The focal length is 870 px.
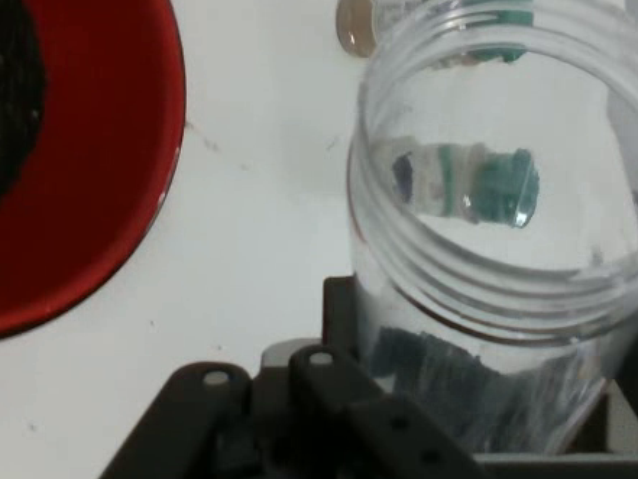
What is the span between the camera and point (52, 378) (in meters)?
0.357

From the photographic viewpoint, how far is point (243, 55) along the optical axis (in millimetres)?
423

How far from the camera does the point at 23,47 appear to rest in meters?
0.308

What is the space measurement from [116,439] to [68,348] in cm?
5.1

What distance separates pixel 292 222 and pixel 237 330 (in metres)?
0.066

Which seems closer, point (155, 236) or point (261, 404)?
point (261, 404)

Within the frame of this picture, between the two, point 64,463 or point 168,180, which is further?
point 64,463

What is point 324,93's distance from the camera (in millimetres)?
474

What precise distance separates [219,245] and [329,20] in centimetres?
14.1

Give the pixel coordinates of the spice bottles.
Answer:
[462,180]

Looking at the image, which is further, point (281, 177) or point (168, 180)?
point (281, 177)

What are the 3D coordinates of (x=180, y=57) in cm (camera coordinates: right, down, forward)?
(-4.9, -6.5, 31.3)

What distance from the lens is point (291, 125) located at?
0.456 m

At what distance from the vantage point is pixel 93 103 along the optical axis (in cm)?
32.0

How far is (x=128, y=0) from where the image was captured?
1.000ft

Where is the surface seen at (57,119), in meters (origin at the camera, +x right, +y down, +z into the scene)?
(-0.095, -0.044, 0.322)

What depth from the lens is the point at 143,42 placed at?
1.017 feet

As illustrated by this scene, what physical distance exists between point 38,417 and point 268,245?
5.72 inches
